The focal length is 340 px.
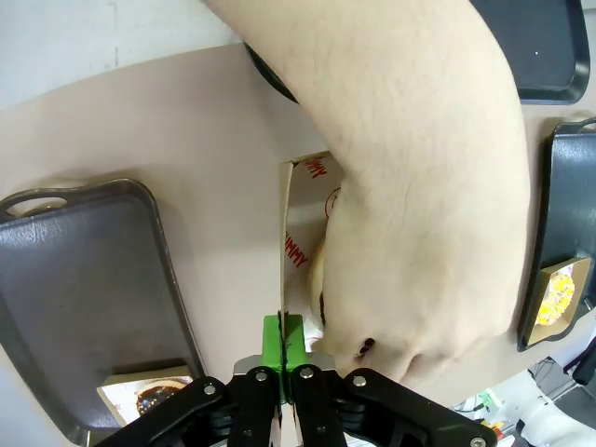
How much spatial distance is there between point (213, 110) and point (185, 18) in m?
0.097

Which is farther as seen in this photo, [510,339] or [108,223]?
[510,339]

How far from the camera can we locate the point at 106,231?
310mm

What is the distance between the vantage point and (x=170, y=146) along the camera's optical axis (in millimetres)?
300

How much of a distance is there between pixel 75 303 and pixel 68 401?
191 millimetres

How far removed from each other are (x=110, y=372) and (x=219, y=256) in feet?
0.733

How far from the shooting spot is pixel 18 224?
284 millimetres

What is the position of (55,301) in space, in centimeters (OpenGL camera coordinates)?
(-27.5, -8.3, -32.0)

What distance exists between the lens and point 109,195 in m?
0.294

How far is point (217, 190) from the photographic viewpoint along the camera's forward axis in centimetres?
32.3

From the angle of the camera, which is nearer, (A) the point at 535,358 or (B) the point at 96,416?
(B) the point at 96,416

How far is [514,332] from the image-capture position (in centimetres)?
49.1

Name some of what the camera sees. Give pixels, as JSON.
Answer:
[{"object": "raised cardboard box", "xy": [296, 224]}]

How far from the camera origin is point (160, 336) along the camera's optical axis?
35.9cm

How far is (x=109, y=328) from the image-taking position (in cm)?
34.4

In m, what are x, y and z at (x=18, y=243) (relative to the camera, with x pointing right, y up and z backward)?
(-0.305, -0.015, -0.289)

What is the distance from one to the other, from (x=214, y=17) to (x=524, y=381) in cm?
98.3

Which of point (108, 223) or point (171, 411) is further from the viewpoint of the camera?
point (108, 223)
